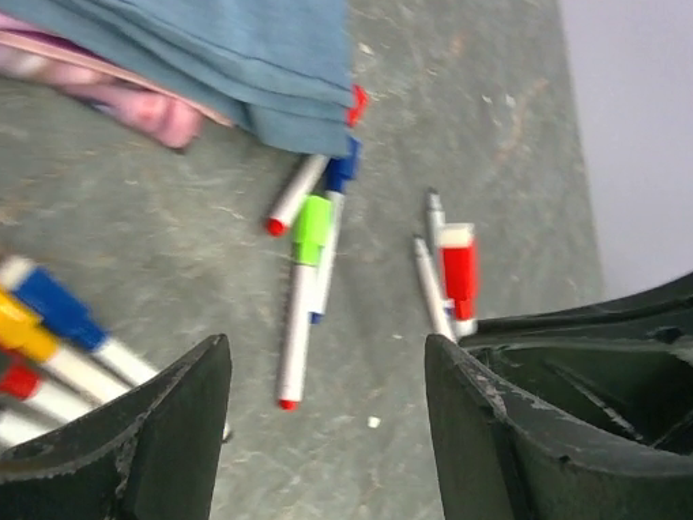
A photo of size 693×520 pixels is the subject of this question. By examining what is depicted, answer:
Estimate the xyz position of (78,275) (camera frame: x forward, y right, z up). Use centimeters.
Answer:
(19.0, -9.7, -0.6)

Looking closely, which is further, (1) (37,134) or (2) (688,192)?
(2) (688,192)

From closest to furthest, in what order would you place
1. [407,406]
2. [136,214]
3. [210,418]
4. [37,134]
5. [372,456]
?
[210,418]
[37,134]
[136,214]
[372,456]
[407,406]

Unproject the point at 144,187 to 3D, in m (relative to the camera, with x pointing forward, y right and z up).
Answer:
(0.212, -0.081, 0.029)

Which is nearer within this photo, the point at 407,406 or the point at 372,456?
the point at 372,456

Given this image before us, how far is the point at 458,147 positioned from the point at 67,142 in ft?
0.948

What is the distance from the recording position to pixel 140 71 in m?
0.189

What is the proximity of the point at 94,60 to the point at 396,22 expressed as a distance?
230 millimetres

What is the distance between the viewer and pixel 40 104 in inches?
7.25

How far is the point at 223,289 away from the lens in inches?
9.34

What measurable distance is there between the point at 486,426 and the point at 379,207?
0.248 metres

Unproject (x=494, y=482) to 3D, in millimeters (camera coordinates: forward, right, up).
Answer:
(84, 24, -36)

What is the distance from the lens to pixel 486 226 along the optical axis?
1.425 ft

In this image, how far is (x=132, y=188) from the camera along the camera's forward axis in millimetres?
208

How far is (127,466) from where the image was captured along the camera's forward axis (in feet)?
0.236

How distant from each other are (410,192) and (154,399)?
0.919 feet

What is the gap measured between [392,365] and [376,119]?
0.501 feet

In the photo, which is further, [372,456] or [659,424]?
[372,456]

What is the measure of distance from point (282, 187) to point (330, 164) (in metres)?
0.034

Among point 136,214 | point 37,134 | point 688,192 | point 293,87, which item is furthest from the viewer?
point 688,192

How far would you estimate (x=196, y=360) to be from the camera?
4.59 inches

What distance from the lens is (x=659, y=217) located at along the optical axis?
2.105 ft

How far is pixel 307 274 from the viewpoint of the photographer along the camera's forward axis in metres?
0.266
